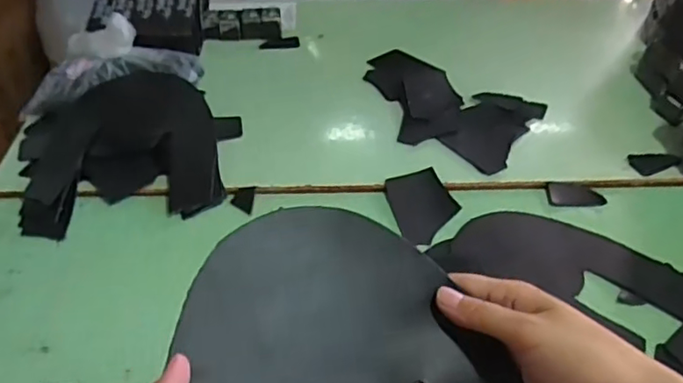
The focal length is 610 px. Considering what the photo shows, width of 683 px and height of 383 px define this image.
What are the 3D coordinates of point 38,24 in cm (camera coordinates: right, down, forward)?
(-86.9, -47.8, 175.0)

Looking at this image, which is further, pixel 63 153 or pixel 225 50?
pixel 225 50

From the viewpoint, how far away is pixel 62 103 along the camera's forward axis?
32.10 inches

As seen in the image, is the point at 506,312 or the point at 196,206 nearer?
the point at 506,312

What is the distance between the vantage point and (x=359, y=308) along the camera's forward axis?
0.370 m

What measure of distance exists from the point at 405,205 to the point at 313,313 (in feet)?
1.212

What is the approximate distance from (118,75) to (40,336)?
39.6cm

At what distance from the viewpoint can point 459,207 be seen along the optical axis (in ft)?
2.323

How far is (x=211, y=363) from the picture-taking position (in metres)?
0.331

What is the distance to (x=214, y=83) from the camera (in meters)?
0.890

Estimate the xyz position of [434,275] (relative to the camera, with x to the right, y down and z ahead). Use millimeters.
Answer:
(59, 53, 380)

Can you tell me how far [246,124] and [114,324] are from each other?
32.8 cm

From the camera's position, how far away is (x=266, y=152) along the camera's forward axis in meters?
0.782

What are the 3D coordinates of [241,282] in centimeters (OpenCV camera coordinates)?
(-5.8, 5.3, 35.4)

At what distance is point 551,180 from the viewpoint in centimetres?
74.6

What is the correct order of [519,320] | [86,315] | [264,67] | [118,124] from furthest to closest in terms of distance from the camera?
1. [264,67]
2. [118,124]
3. [86,315]
4. [519,320]

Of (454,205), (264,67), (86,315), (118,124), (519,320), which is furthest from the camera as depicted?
(264,67)

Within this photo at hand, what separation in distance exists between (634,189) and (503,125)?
0.178 metres

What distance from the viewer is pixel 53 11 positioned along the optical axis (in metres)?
1.713

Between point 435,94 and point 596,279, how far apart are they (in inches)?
13.58

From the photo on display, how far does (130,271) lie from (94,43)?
1.222 feet

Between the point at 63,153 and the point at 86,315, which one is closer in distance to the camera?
the point at 86,315

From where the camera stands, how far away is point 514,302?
363mm
